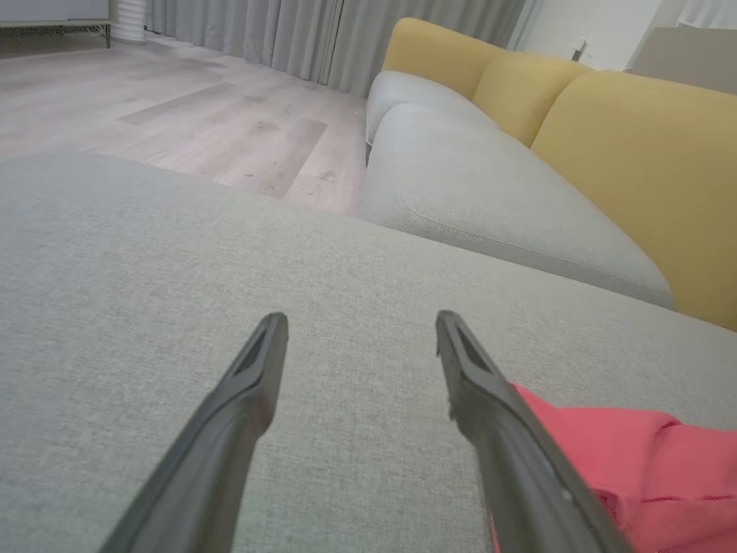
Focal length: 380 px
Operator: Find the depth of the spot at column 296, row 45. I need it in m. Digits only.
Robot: 3.237
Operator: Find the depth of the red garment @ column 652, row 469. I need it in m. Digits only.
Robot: 0.203
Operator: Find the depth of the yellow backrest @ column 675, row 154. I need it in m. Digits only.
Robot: 0.831
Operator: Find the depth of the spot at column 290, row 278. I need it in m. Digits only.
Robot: 0.283
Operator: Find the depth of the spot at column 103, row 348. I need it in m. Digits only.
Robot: 0.191
